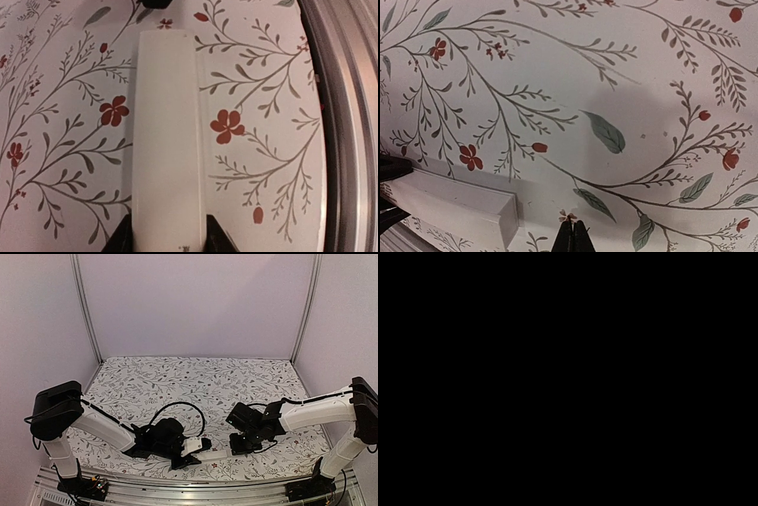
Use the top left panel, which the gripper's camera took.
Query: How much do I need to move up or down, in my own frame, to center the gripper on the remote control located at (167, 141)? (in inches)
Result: 1.5 inches up
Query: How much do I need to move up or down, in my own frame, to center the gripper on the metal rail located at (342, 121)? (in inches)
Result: 1.3 inches up
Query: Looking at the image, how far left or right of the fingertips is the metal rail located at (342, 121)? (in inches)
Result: 4.3 inches to the right
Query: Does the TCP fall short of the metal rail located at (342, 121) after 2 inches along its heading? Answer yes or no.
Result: No
